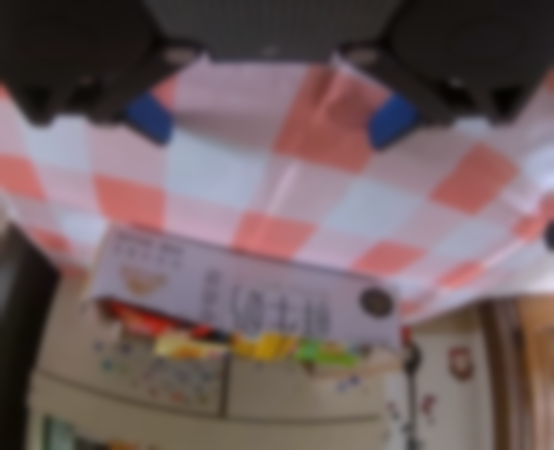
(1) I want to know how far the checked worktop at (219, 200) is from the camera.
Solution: Around 0.199 m
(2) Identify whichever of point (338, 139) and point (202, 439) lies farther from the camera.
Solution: Point (202, 439)
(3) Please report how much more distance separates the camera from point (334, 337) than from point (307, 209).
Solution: Around 0.035 m
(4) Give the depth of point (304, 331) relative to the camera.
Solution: Around 0.233 m
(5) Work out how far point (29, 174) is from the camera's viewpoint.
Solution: Around 0.179 m
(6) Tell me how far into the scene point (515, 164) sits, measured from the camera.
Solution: Around 0.157 m
